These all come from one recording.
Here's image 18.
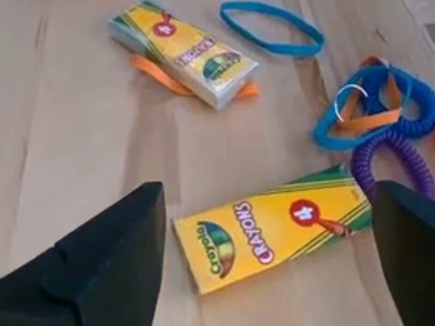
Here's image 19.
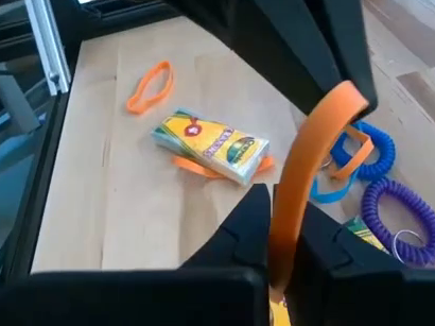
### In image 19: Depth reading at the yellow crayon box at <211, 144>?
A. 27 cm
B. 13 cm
A

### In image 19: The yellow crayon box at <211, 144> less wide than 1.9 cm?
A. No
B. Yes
A

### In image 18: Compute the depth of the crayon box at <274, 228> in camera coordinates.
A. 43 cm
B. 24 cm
B

